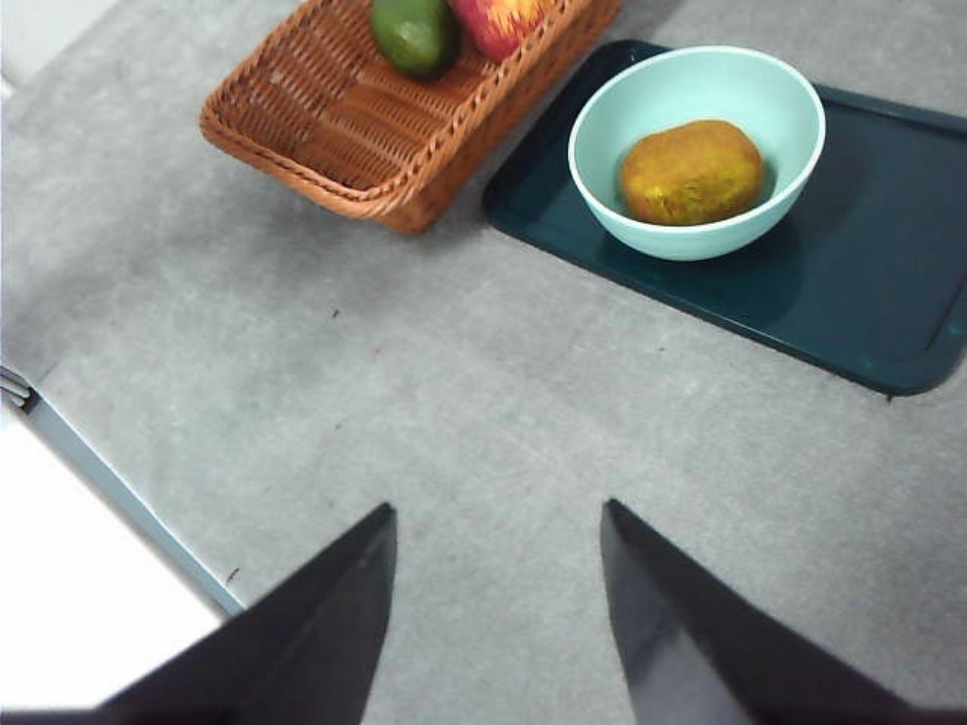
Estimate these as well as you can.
The tray near <861, 287>, when compared with the teal bowl near <612, 177> in the photo, sits on the right.
The side of the image the tray near <861, 287> must move toward to reach the brownish-orange fruit is the left.
